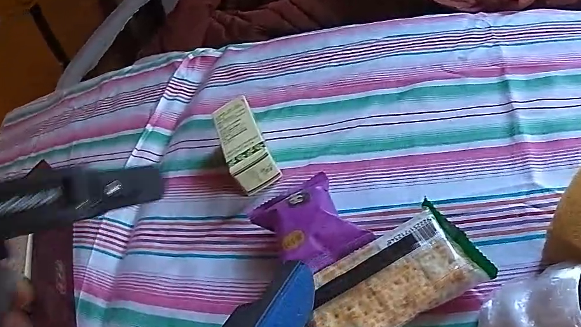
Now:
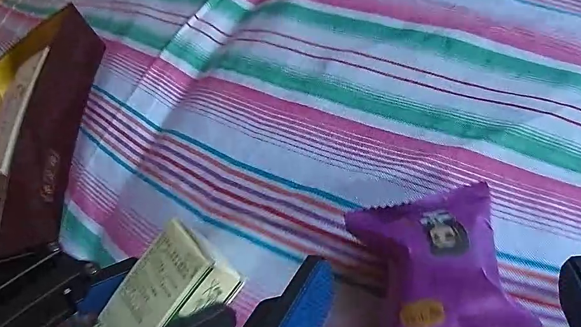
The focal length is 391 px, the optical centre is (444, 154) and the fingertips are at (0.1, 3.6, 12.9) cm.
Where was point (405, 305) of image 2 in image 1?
[283, 239]
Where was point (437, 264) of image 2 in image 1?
[295, 212]
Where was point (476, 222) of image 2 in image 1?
[316, 189]
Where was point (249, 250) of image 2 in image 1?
[204, 263]
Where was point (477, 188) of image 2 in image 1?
[317, 176]
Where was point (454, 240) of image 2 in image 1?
[302, 199]
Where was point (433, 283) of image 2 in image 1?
[295, 222]
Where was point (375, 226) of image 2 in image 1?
[262, 212]
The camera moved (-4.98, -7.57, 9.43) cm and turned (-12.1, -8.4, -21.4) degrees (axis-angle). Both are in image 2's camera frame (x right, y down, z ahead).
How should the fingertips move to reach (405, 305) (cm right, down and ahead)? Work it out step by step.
Match in image 1: (283, 239)
Lens distortion: noticeable, but triangulation still works here
Corrected for the turn = (283, 239) rotated by (12.1, 8.4, 21.4) degrees = (343, 104)
Disparity in y = 104 − 305 = -201 px
Pixels from centre = 104 − 154 = -50 px
Depth = (focal length × move down − pixels from centre × move ahead) ÷ disparity = (391 × (-7.57) − (-50) × 9.43) ÷ (-201) = (-2959.87 − (-471.5)) ÷ (-201) = -2488.37 ÷ (-201) = 12.4 cm
Right of the camera ≈ -1.3 cm
Down from the camera ≈ 5.1 cm
From the fingertips = (right, down, depth) − fingertips = (-1.3, 5.1, 12.4) − (0.1, 3.6, 12.9) = (-1.4, 1.5, -0.5) cm
Between the fingers? maybe
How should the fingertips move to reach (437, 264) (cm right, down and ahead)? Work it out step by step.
Match in image 1: (295, 212)
Lens distortion: small
Corrected for the turn = (295, 212) rotated by (12.1, 8.4, 21.4) degrees = (361, 84)
Disparity in y = 84 − 264 = -180 px
Pixels from centre = 84 − 154 = -70 px
Depth = (focal length × move down − pixels from centre × move ahead) ÷ disparity = (391 × (-7.57) − (-70) × 9.43) ÷ (-180) = (-2959.87 − (-660.1)) ÷ (-180) = -2299.77 ÷ (-180) = 12.8 cm
Right of the camera = (x − centre x) × depth ÷ focal length = (437 − 444) × 12.8 ÷ 391 = -0.2 cm
Down from the camera = (y − centre y) × depth ÷ focal length = (264 − 154) × 12.8 ÷ 391 = 3.6 cm
From the fingertips = (right, down, depth) − fingertips = (-0.2, 3.6, 12.8) − (0.1, 3.6, 12.9) = (-0.3, 0.0, -0.1) cm
Between the fingers? yes
